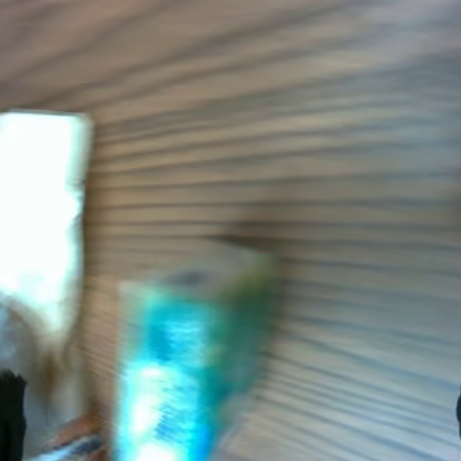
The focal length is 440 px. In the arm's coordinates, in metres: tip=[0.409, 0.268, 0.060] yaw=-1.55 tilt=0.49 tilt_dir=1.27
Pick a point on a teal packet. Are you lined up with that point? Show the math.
Teal packet: at (198, 309)
Spot straight below the gripper: (337, 290)
Offset right in the picture ≈ -0.025 m
Offset up in the picture ≈ 0.008 m (measured in the arm's xy plane; from this camera angle, the point appears below the landing spot)
Picture right, in the arm's axes = (cos(yaw), sin(yaw)) = (cos(-1.55), sin(-1.55)) = (0.021, -1.000)
Picture up, in the arm's axes = (-sin(yaw), cos(yaw)) = (1.000, 0.021)
Move = offset right × picture right + offset up × picture up = -0.025 × (0.021, -1.000) + 0.008 × (1.000, 0.021) = (0.007, 0.025) m
Target = tip + move = (0.409, 0.268) + (0.007, 0.025) = (0.416, 0.293) m
Distance to move = √(0.007² + 0.025²) = 0.026 m
Lined up (within 0.02 m)? 0.026 ≥ 0.02, so no
